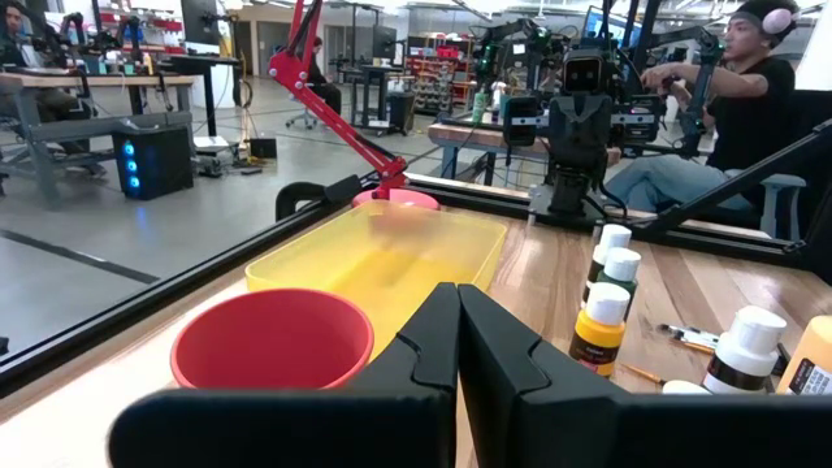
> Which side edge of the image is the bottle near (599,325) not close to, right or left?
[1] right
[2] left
[2]
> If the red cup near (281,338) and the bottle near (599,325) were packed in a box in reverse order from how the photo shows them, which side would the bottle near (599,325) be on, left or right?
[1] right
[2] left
[2]
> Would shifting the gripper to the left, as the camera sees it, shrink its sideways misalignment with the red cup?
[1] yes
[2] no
[1]
